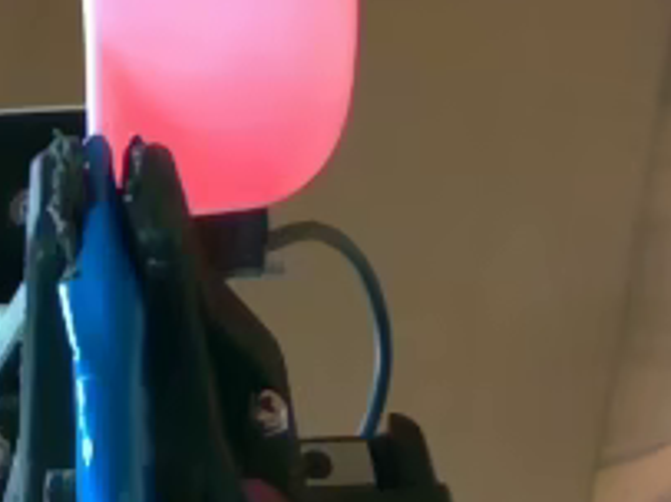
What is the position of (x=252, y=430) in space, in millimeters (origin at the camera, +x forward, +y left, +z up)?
(164, 13, -27)

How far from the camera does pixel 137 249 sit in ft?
0.358

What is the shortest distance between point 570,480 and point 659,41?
0.386 m

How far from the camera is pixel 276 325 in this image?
98.1cm

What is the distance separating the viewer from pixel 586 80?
0.992 metres

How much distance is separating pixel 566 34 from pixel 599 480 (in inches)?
14.98

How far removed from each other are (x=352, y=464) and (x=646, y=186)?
2.792 ft

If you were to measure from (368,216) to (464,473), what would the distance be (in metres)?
0.235

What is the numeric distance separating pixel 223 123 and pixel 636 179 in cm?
90.5

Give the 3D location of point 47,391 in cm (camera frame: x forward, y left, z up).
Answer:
(9.5, 2.6, -1.3)

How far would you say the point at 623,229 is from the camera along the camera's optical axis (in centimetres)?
99.9

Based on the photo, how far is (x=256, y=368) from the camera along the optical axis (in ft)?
0.530

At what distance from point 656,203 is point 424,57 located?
22.4 cm

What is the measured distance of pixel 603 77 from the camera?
3.260ft

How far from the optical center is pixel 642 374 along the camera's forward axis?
0.948 meters

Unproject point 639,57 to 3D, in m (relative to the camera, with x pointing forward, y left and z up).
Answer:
(0.997, -0.256, 0.171)

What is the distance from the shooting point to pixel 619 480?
95.8cm

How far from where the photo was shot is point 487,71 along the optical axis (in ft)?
3.228
